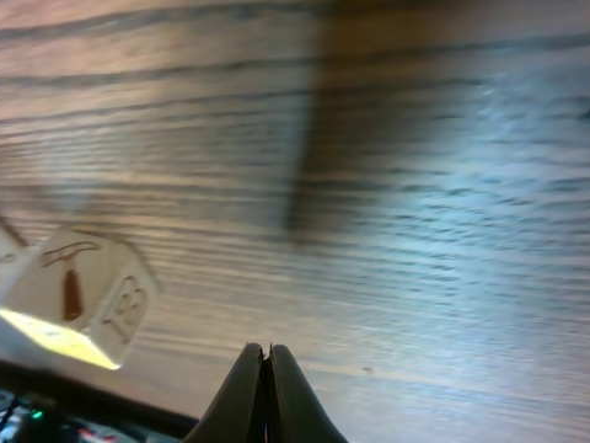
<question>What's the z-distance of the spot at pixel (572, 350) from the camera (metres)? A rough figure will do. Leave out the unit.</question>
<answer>0.10</answer>
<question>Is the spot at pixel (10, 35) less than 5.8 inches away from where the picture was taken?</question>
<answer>Yes</answer>
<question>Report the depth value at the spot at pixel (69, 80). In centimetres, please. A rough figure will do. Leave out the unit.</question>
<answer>7</answer>
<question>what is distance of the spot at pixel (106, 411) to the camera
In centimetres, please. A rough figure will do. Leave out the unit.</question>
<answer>38</answer>
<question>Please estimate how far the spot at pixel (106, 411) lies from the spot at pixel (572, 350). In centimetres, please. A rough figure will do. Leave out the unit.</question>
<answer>41</answer>
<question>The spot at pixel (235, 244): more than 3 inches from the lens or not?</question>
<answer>Yes</answer>
